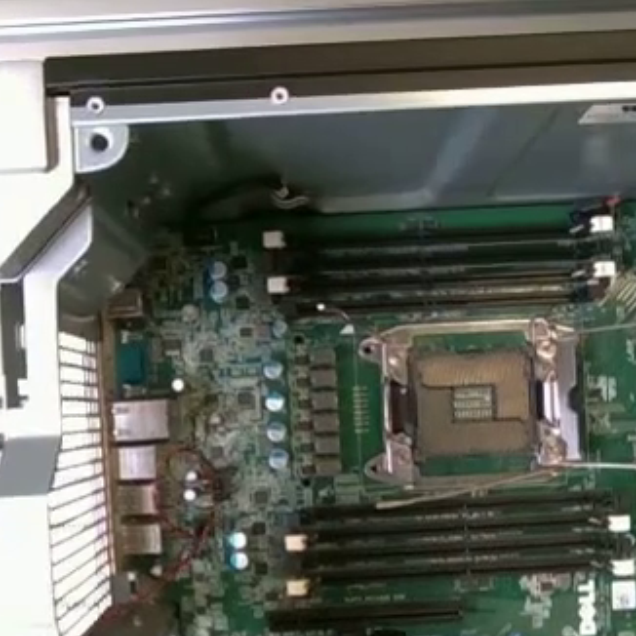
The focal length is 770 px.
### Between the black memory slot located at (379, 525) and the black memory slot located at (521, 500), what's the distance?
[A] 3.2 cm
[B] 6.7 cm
B

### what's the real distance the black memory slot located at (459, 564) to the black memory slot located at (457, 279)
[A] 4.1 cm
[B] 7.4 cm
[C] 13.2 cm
C

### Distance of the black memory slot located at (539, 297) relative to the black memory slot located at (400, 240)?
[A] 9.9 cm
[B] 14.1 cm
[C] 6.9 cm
C

